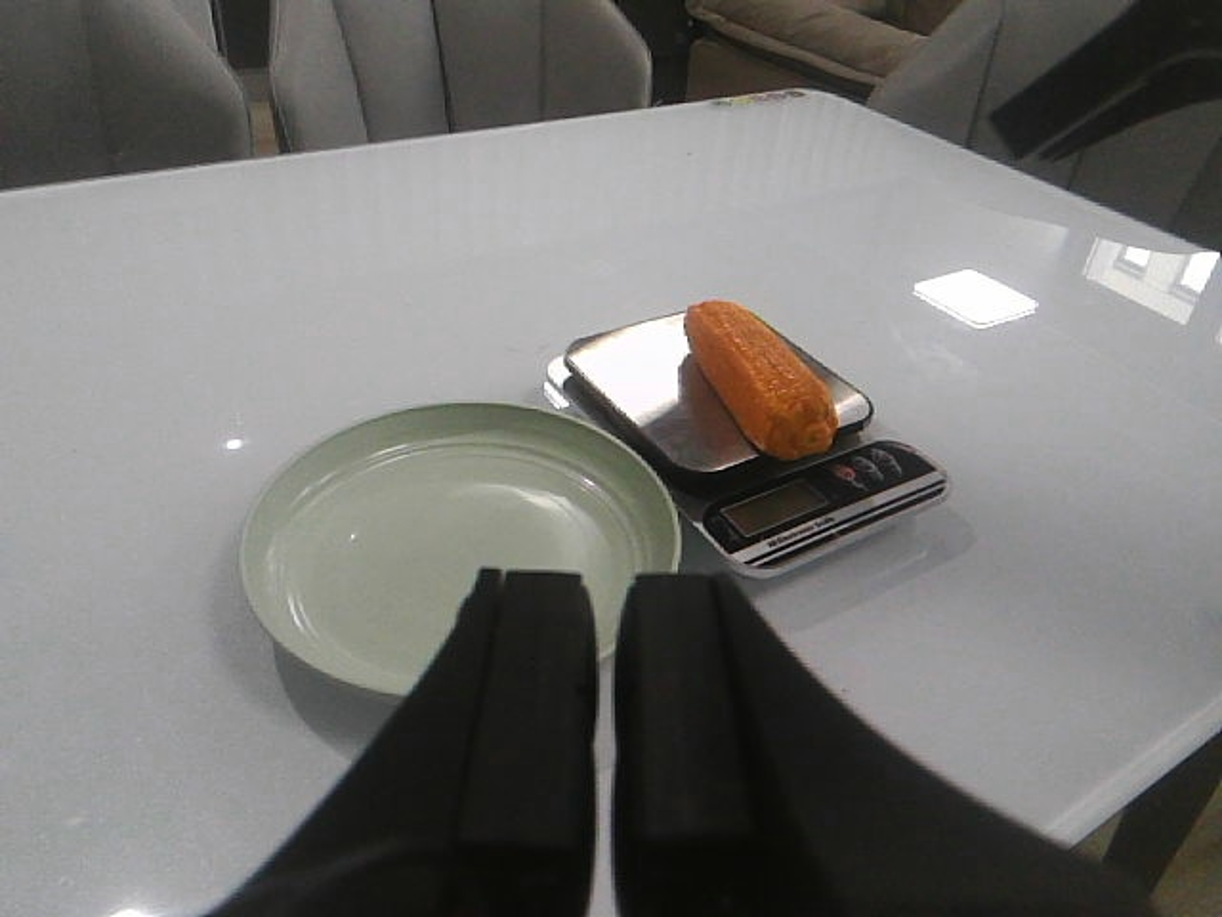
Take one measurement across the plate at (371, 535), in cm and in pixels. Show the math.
True span ≈ 19.4 cm
Edges: (243, 584), (668, 499)
Span in the image = sqrt((668 - 243)^2 + (584 - 499)^2) = 433 px
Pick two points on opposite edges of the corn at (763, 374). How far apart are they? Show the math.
True span ≈ 4.6 cm
Edges: (722, 402), (796, 353)
Span in the image = sqrt((796 - 722)^2 + (402 - 353)^2) = 89 px
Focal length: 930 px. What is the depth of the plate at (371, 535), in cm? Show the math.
Distance = focal length * true span / span in the image = 930 * 19.4 / 433 = 41.7 cm
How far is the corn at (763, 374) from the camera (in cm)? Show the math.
Distance = focal length * true span / span in the image = 930 * 4.6 / 89 = 48.1 cm
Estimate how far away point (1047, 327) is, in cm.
69.4
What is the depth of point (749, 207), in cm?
84.4
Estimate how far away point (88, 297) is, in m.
0.637
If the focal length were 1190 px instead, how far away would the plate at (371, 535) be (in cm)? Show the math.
Distance = focal length * true span / span in the image = 1190 * 19.4 / 433 = 53.3 cm
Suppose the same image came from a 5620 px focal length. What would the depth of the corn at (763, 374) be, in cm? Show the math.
Distance = focal length * true span / span in the image = 5620 * 4.6 / 89 = 290.5 cm
